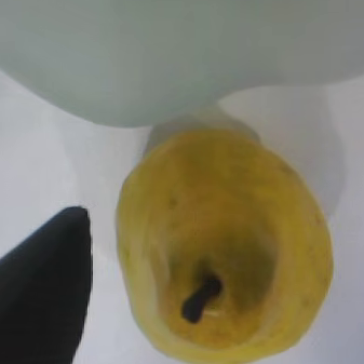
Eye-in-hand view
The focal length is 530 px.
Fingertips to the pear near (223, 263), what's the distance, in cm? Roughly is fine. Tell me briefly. The gap between the jaw tips and the pear near (223, 263) is about 1 centimetre.
